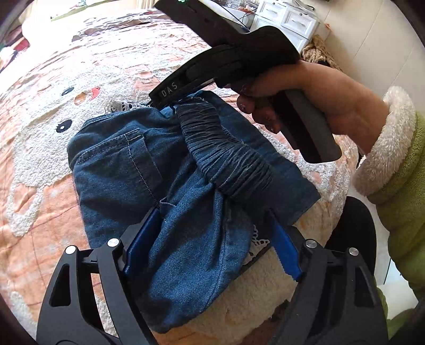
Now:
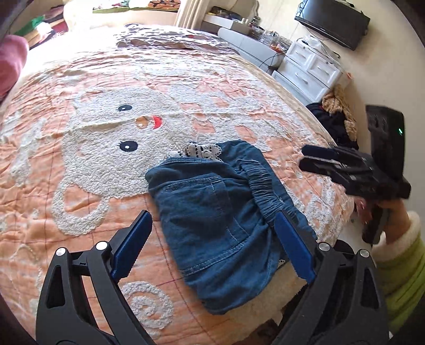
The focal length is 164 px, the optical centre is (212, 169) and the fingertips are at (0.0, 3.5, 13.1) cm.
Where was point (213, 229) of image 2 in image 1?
[136, 210]
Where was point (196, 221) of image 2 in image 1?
[111, 201]
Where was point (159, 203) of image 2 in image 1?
[74, 181]
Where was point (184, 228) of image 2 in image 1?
[98, 211]
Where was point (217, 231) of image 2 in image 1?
[142, 212]
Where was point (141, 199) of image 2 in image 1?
[69, 180]
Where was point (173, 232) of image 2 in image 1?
[88, 217]
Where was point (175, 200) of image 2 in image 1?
[86, 175]
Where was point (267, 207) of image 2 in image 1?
[208, 154]
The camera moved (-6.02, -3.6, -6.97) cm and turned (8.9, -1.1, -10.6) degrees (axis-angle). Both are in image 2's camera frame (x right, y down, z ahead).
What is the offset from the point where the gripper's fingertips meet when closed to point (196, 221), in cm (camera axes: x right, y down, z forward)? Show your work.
Match in image 1: (111, 201)
Lens distortion: too large to triangulate
Estimated depth ≈ 16.4 cm
Right of the camera ≈ -1.7 cm
Down from the camera ≈ 5.4 cm
From the fingertips = (right, down, depth) - fingertips = (-1.7, 5.4, 16.4) - (0.0, 3.5, 13.1) = (-1.7, 1.9, 3.3) cm
Between the fingers? no
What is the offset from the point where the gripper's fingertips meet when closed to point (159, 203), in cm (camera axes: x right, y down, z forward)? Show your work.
Match in image 1: (74, 181)
Lens distortion: too large to triangulate
Estimated depth ≈ 17.7 cm
Right of the camera ≈ -5.9 cm
Down from the camera ≈ 3.8 cm
From the fingertips = (right, down, depth) - fingertips = (-5.9, 3.8, 17.7) - (0.0, 3.5, 13.1) = (-5.9, 0.3, 4.6) cm
Between the fingers? no
